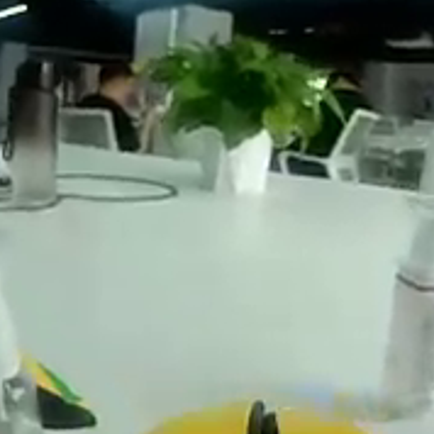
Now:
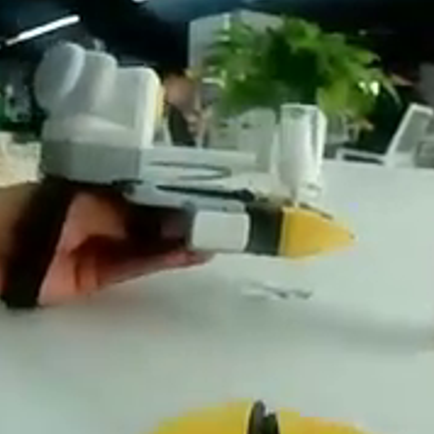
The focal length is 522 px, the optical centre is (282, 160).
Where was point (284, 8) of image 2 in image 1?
[232, 5]
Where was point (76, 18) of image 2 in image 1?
[25, 7]
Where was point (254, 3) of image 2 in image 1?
out of view
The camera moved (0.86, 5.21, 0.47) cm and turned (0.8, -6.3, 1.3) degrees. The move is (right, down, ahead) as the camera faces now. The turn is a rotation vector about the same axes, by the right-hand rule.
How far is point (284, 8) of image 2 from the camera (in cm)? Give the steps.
In image 1: (232, 5)
Lens distortion: too large to triangulate
Depth by eye ≈ 572.1 cm
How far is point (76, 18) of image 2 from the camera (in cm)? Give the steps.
In image 1: (25, 7)
Lens distortion: too large to triangulate
Depth by eye ≈ 521.0 cm
